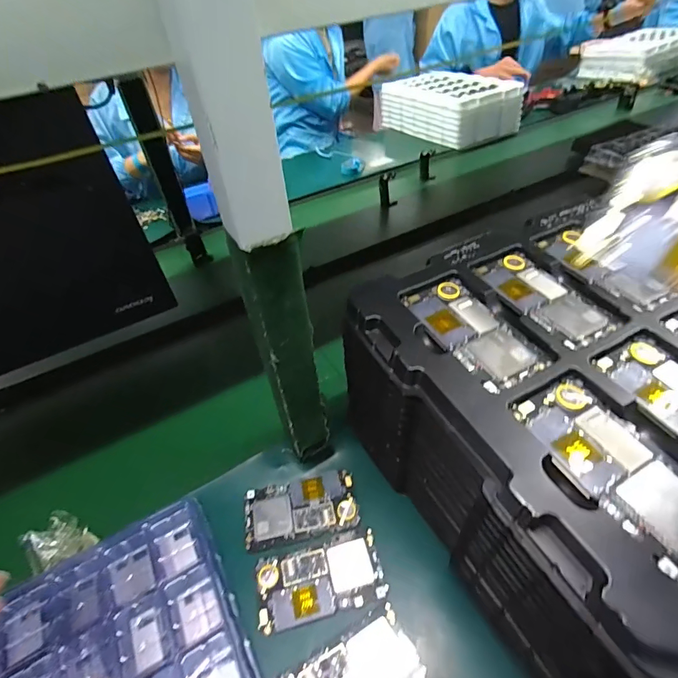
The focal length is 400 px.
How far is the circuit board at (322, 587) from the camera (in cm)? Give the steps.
Edges: (258, 612), (383, 573)
Physical span: about 13.0 cm
Apparent span = sqrt((383 - 258)^2 + (612 - 573)^2) = 131 px
Depth = focal length * physical span / apparent span = 400 * 13.0 / 131 = 39.7 cm
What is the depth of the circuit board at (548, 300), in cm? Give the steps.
Edges: (492, 259), (603, 338)
Physical span: about 12.4 cm
Apparent span = sqrt((603 - 492)^2 + (338 - 259)^2) = 136 px
Depth = focal length * physical span / apparent span = 400 * 12.4 / 136 = 36.5 cm
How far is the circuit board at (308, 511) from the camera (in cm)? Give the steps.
Edges: (244, 524), (355, 498)
Physical span: about 12.8 cm
Apparent span = sqrt((355 - 244)^2 + (524 - 498)^2) = 114 px
Depth = focal length * physical span / apparent span = 400 * 12.8 / 114 = 44.9 cm
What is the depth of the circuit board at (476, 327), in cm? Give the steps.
Edges: (421, 288), (523, 379)
Physical span: about 11.8 cm
Apparent span = sqrt((523 - 421)^2 + (379 - 288)^2) = 137 px
Depth = focal length * physical span / apparent span = 400 * 11.8 / 137 = 34.5 cm
